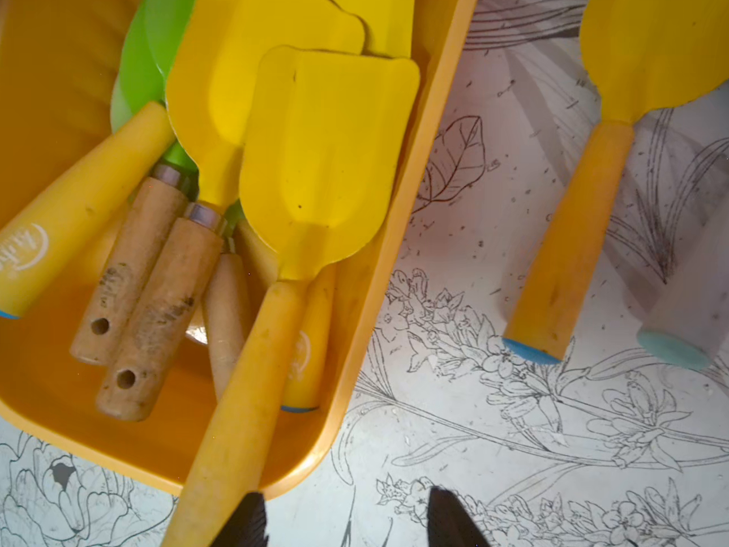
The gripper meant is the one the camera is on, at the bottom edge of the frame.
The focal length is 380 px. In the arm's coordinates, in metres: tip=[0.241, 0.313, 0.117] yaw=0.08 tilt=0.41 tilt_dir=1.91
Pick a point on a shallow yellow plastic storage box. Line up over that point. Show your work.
Shallow yellow plastic storage box: at (64, 8)
Spot straight below the gripper: (373, 385)
Error right in the picture ≈ -0.126 m
Error up in the picture ≈ 0.158 m
Picture right, in the arm's axes = (cos(yaw), sin(yaw)) = (cos(0.08), sin(0.08)) = (0.997, 0.080)
Picture up, in the arm's axes = (-sin(yaw), cos(yaw)) = (-0.080, 0.997)
Move = error right × picture right + error up × picture up = -0.126 × (0.997, 0.080) + 0.158 × (-0.080, 0.997) = (-0.138, 0.147) m
New position = tip + move = (0.241, 0.313) + (-0.138, 0.147) = (0.103, 0.460) m
Length of the move = √((-0.138)² + 0.147²) = 0.202 m
Lined up before the move (within 0.02 m)? 0.202 ≥ 0.02, so no
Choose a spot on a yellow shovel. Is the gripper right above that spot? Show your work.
Yellow shovel: at (676, 22)
Spot straight below the gripper: (373, 385)
Error right in the picture ≈ 0.132 m
Error up in the picture ≈ 0.159 m
Picture right, in the arm's axes = (cos(yaw), sin(yaw)) = (cos(0.08), sin(0.08)) = (0.997, 0.080)
Picture up, in the arm's axes = (-sin(yaw), cos(yaw)) = (-0.080, 0.997)
Move = error right × picture right + error up × picture up = 0.132 × (0.997, 0.080) + 0.159 × (-0.080, 0.997) = (0.119, 0.169) m
New position = tip + move = (0.241, 0.313) + (0.119, 0.169) = (0.360, 0.482) m
Length of the move = √(0.119² + 0.169²) = 0.207 m
Lined up (within 0.02 m)? 0.207 ≥ 0.02, so no
